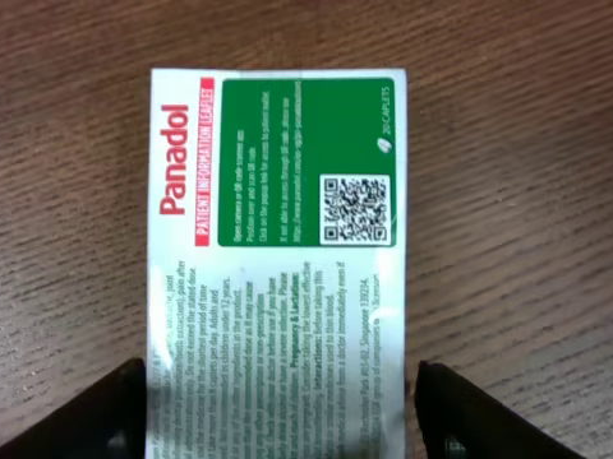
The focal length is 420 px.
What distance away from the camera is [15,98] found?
0.343 feet

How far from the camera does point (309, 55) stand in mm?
110

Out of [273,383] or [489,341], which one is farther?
[489,341]

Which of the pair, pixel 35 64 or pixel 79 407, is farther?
pixel 35 64

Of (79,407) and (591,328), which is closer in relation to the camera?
(79,407)

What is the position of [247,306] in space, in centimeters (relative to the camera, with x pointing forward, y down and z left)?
(7.6, 1.4, 1.1)

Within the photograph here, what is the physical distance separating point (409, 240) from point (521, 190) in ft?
0.110

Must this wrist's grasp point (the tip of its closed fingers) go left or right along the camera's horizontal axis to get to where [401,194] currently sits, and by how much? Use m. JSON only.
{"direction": "right", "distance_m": 0.021}

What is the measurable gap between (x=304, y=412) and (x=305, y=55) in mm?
87

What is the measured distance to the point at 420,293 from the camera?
108mm

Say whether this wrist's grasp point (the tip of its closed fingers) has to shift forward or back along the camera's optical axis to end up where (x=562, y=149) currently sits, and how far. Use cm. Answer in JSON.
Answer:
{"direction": "forward", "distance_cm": 1.8}

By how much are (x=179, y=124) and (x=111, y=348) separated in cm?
6.1

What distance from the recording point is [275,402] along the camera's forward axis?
0.247 ft

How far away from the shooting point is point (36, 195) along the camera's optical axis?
0.103 meters

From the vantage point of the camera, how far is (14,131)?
0.341 feet

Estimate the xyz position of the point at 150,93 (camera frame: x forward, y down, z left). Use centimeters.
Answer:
(10.7, -3.6, 4.1)

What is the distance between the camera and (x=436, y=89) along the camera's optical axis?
4.40 inches

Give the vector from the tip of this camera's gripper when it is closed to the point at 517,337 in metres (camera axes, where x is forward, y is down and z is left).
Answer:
(0.014, -0.006, -0.058)

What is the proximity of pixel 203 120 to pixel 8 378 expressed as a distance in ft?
0.271

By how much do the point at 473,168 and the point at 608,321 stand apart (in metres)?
0.054

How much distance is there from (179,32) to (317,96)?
53mm

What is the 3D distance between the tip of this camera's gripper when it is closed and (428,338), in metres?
0.037

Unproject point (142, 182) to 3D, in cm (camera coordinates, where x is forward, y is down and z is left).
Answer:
(10.5, -1.2, 4.2)

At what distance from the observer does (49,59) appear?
0.347ft

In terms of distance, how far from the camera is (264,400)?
0.075 metres
